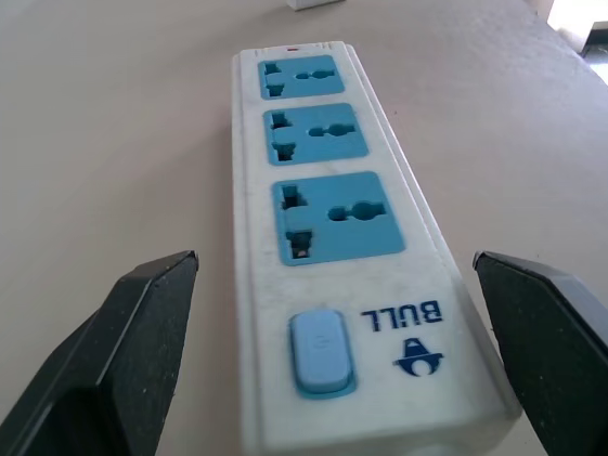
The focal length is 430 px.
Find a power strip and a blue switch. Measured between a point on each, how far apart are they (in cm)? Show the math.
Power strip: at (373, 373), depth: about 8.5 cm
Blue switch: at (322, 361), depth: about 8.4 cm
Difference across the image: about 1.1 cm
Depth difference = 8.5 - 8.4 = 0.1 cm
Total distance = sqrt(difference across the image^2 + depth difference^2) = sqrt(1.1^2 + 0.1^2) = 1.1 cm
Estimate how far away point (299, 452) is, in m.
0.08
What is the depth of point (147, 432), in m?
0.07
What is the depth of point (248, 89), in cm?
16.7
